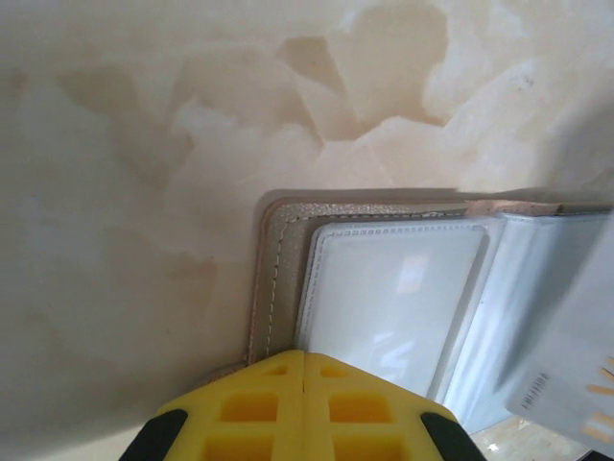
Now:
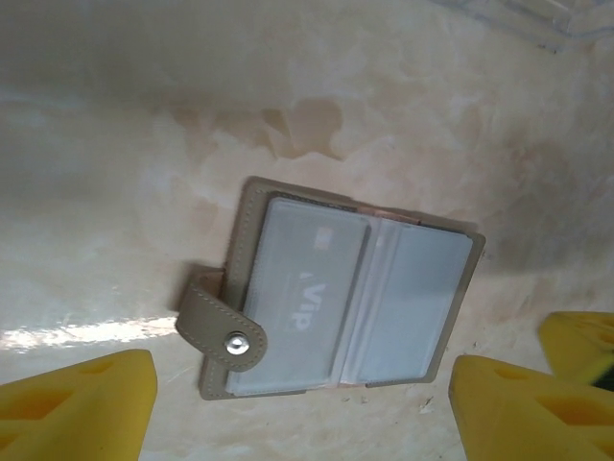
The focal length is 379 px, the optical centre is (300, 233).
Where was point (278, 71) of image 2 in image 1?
out of view
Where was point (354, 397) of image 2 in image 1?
hidden
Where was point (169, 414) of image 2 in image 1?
out of view
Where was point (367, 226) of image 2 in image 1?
[484, 236]
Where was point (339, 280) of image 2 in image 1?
[436, 329]
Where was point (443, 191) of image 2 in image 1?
[594, 144]
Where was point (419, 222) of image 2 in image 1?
[561, 208]
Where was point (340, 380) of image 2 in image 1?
hidden
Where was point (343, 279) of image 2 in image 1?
[443, 325]
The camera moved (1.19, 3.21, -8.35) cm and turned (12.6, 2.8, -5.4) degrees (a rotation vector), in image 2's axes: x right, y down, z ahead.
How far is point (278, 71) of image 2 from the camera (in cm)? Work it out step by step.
Match in image 1: out of view, so can't triangulate
Depth ≈ 15.5 cm
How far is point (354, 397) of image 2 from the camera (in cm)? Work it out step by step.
Match in image 1: hidden, so can't triangulate
Depth ≈ 22.8 cm
